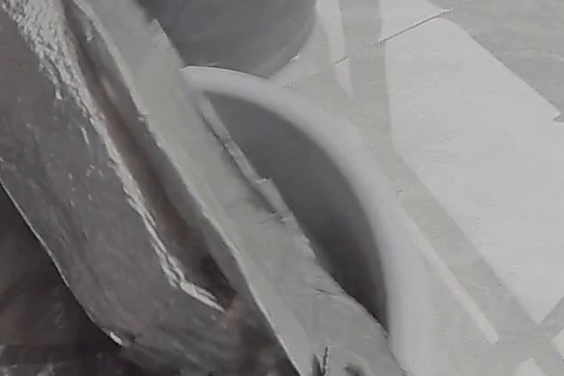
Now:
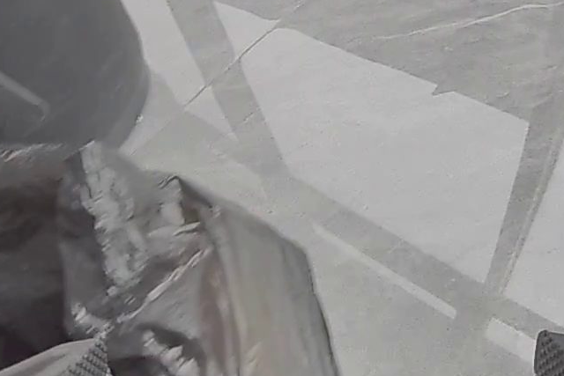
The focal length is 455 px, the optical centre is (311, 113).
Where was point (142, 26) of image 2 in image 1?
out of view
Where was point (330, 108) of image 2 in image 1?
[484, 110]
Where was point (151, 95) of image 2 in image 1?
[311, 39]
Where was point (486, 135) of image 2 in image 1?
out of view
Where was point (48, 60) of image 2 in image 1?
out of view
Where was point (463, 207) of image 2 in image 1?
out of view
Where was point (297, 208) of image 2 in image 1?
[426, 196]
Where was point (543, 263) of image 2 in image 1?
out of view
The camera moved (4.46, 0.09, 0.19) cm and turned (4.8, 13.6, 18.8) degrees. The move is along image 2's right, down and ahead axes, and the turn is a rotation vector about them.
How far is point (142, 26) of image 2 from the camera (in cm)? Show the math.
Same point in image 1: out of view, so can't triangulate
Estimated depth ≈ 64.4 cm
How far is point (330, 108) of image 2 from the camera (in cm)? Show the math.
Same point in image 1: (484, 110)
Lens distortion: too large to triangulate
Estimated depth ≈ 46.5 cm
